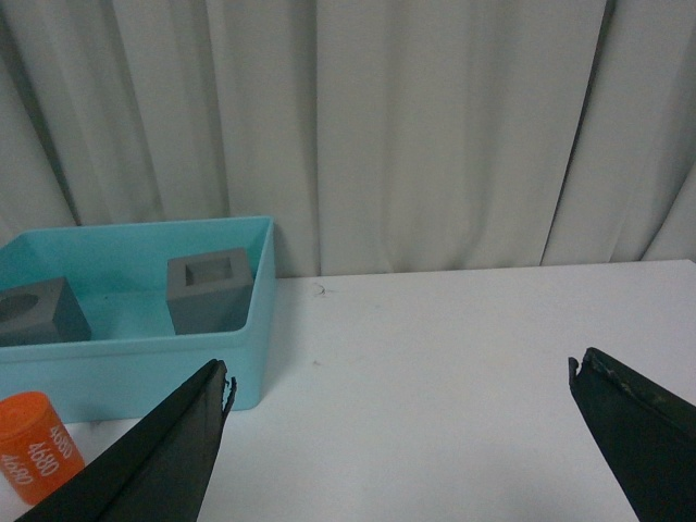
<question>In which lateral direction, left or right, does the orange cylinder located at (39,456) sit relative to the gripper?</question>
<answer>left</answer>
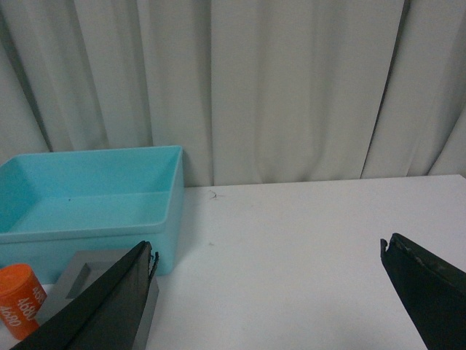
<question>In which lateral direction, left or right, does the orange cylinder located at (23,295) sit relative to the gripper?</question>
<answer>left</answer>
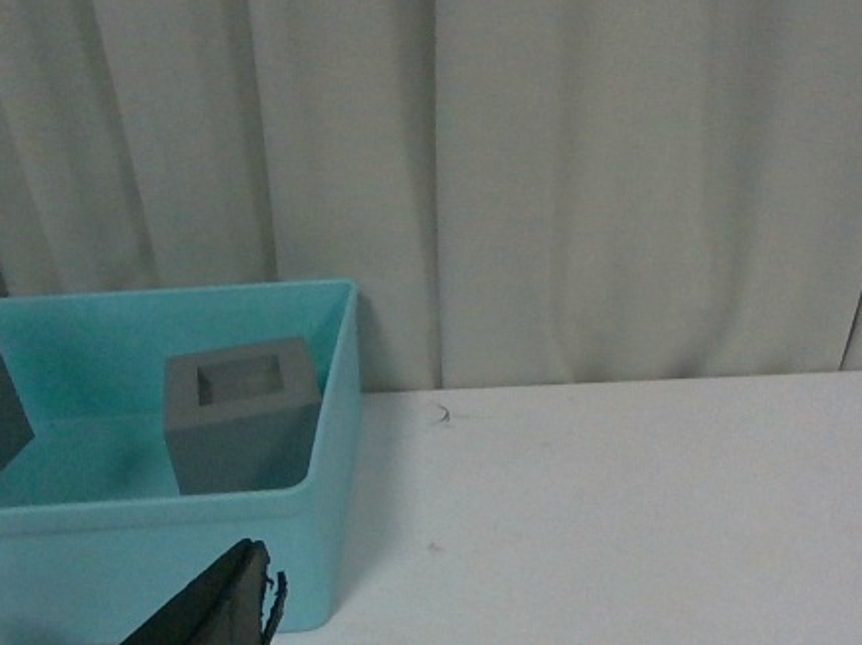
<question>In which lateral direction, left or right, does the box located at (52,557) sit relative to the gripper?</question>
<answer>left</answer>
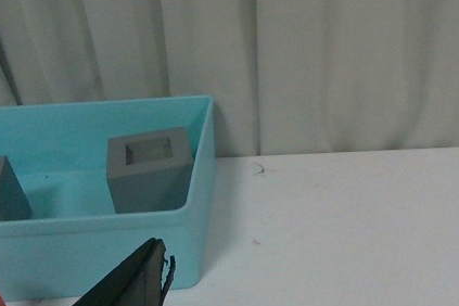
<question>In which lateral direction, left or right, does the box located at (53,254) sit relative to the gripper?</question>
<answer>left</answer>
